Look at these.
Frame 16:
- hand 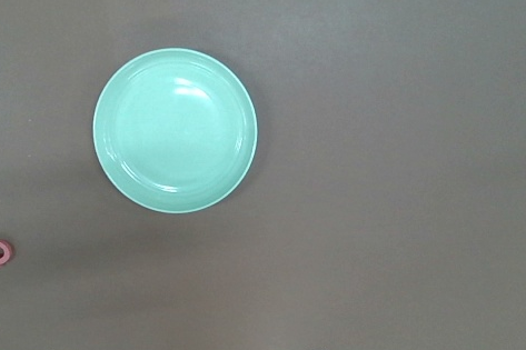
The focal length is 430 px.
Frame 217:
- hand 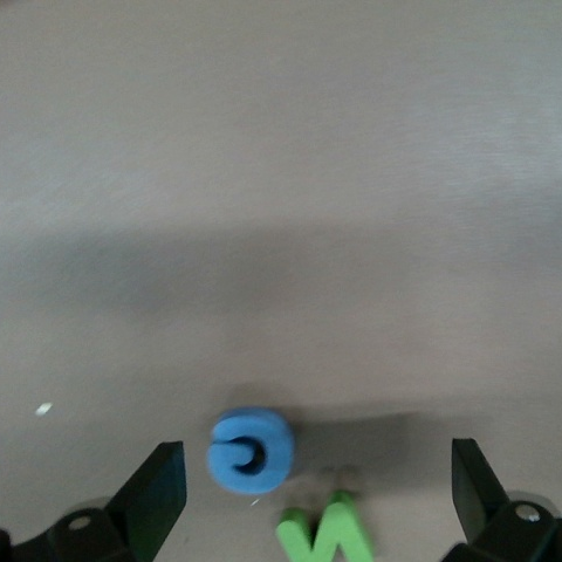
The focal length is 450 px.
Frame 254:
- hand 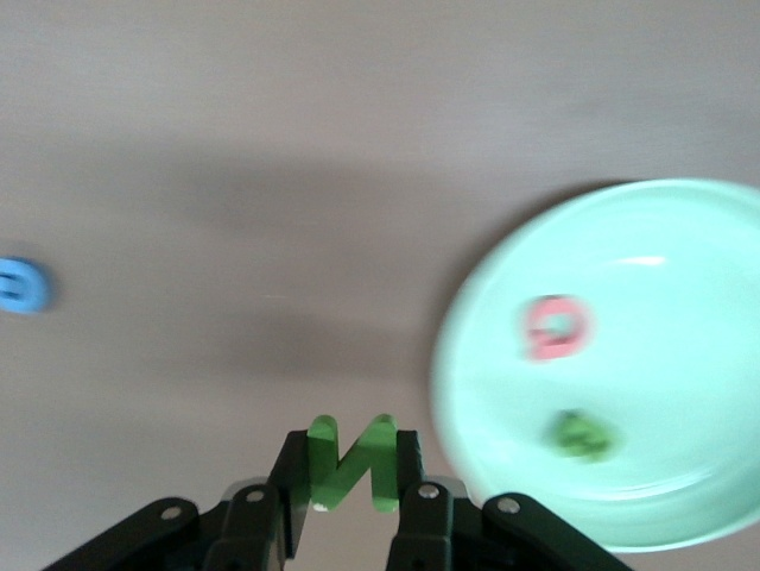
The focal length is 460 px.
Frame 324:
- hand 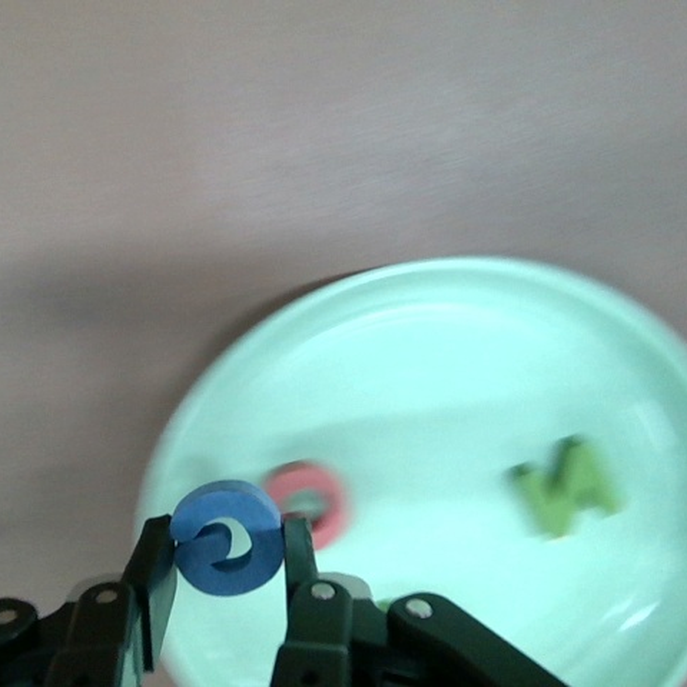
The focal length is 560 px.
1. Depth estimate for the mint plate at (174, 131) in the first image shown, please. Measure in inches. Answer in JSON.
{"result_in": 21.2}
